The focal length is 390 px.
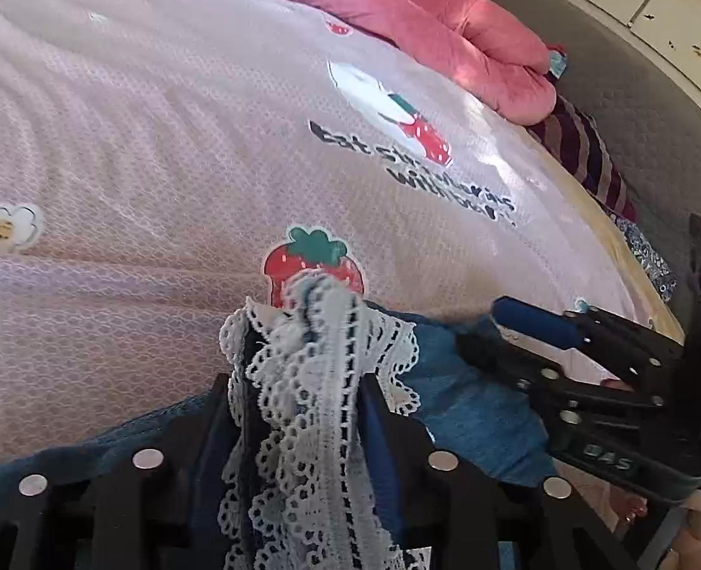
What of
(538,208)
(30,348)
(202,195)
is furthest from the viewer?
(538,208)

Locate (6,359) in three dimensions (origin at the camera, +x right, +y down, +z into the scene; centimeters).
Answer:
(-11.5, 2.5, 9.3)

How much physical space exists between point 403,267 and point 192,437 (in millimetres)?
184

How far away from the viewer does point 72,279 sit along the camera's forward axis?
12.5cm

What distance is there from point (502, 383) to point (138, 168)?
8.47 inches

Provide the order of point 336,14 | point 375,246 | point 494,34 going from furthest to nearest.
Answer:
point 494,34 → point 336,14 → point 375,246

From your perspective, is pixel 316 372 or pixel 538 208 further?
pixel 538 208

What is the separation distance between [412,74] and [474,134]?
132 mm

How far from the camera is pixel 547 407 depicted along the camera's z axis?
14.9 centimetres

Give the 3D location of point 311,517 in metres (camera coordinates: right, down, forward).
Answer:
(-0.009, 0.064, 0.095)

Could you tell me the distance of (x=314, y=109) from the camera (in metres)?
0.304

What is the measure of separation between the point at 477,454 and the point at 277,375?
0.107 m

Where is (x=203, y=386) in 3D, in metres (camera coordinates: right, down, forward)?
(-0.053, 0.037, 0.132)

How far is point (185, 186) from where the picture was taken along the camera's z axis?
7.30 inches

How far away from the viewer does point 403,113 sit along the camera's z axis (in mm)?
401

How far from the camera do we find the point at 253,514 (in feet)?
0.324

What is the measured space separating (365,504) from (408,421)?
0.028 meters

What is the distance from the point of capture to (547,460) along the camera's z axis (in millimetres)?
176

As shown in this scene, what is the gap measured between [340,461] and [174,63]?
0.291 metres

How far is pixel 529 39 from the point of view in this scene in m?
0.922

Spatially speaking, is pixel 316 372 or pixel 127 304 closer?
pixel 316 372

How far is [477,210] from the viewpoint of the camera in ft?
1.195

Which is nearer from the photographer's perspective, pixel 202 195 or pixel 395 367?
pixel 395 367
